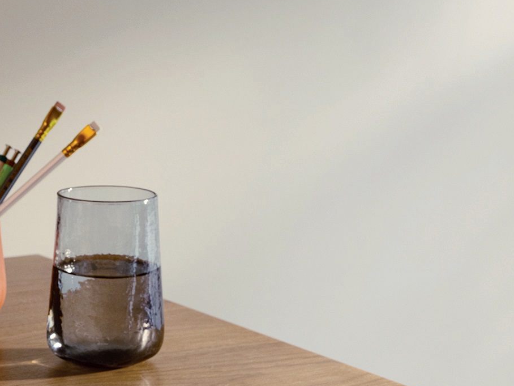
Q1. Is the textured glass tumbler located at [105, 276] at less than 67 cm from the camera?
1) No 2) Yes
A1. 1

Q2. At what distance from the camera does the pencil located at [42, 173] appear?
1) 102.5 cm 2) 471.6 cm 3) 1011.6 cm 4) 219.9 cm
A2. 1

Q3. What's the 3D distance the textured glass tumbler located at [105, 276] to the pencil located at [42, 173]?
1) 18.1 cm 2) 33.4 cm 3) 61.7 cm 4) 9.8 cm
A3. 4

